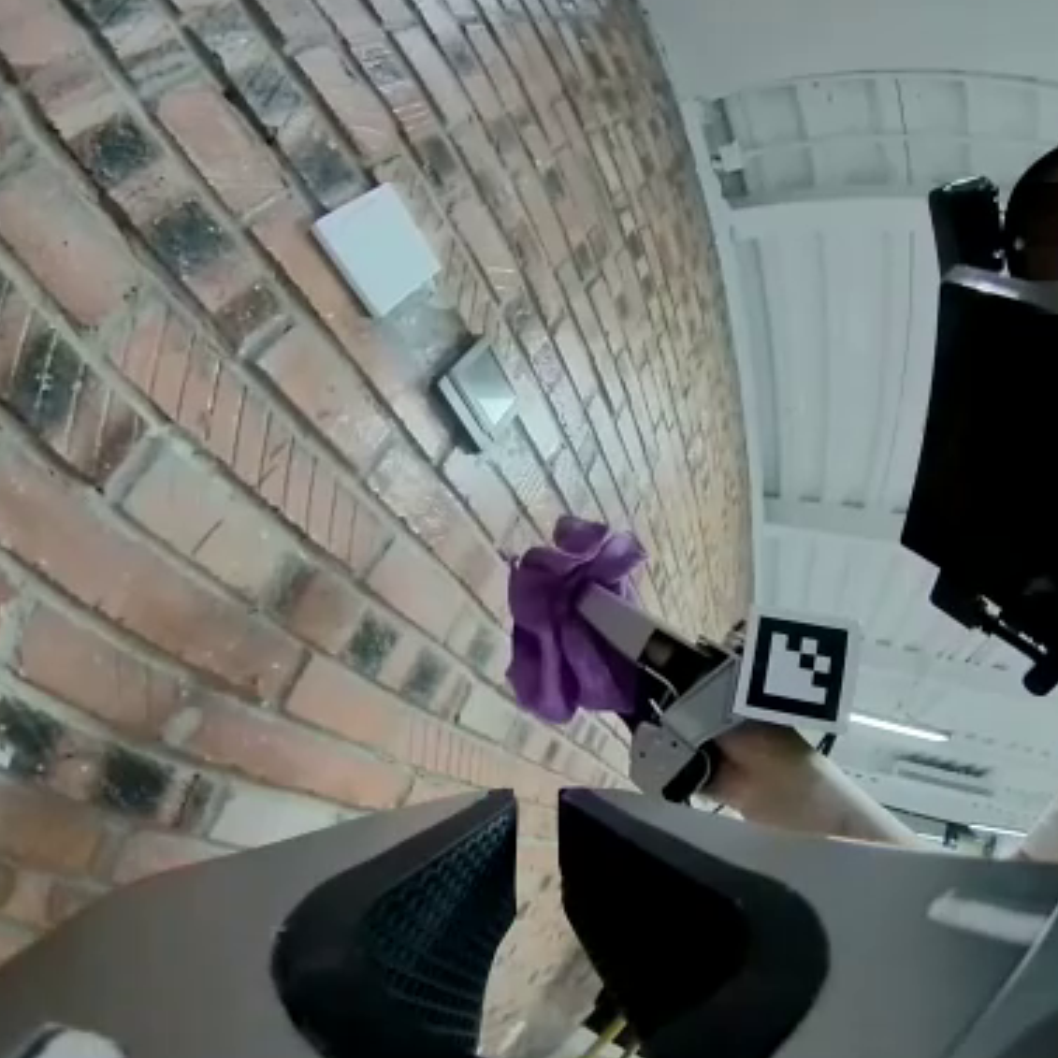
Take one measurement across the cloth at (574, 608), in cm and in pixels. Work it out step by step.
Actual size ≈ 15.1 cm
Endpoints: (570, 720), (578, 521)
Size in pixels = √((578 − 570)² + (720 − 521)²) = 199 px
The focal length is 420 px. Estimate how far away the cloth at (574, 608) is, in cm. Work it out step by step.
Depth = focal length × actual size ÷ size in pixels = 420 × 15.1 ÷ 199 = 31.9 cm
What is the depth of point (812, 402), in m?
1.54
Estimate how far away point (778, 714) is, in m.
0.20
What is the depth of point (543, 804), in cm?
64.1
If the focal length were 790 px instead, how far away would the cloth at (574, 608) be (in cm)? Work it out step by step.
Depth = focal length × actual size ÷ size in pixels = 790 × 15.1 ÷ 199 = 59.9 cm
